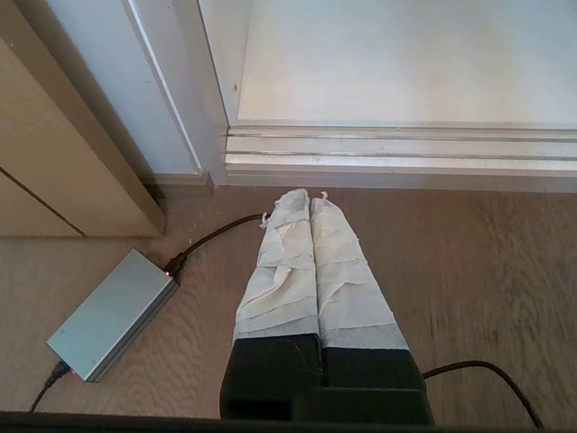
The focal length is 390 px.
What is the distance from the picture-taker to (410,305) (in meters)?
0.713

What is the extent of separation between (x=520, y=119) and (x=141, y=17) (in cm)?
72.5

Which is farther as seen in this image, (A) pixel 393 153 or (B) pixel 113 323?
(A) pixel 393 153

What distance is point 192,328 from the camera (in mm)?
691

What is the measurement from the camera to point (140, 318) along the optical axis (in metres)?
0.662

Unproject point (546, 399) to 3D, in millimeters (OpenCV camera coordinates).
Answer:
(419, 297, 648)

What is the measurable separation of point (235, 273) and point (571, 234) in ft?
2.135

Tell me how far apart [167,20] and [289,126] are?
37.6 cm

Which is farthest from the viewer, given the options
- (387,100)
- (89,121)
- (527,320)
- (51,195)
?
(387,100)

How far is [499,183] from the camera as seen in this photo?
0.792 metres

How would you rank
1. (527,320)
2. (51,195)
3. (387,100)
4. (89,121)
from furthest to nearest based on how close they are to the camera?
(387,100) → (527,320) → (51,195) → (89,121)

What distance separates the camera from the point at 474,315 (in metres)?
0.706

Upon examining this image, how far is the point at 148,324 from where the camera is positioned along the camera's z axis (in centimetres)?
69.3

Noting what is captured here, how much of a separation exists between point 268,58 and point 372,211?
0.412 meters

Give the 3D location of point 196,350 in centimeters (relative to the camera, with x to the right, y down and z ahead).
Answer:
(-16.3, 23.4, 67.5)

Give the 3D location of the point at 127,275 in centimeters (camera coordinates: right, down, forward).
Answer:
(-28.9, 10.6, 68.5)

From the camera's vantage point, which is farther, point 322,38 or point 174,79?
point 322,38

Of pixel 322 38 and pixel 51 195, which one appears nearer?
pixel 51 195

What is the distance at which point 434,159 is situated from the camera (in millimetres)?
761

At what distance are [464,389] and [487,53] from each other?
2.279ft

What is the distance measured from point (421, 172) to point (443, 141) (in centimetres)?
7.8

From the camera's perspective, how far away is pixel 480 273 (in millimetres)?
739

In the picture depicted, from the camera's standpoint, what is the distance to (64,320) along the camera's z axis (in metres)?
0.701
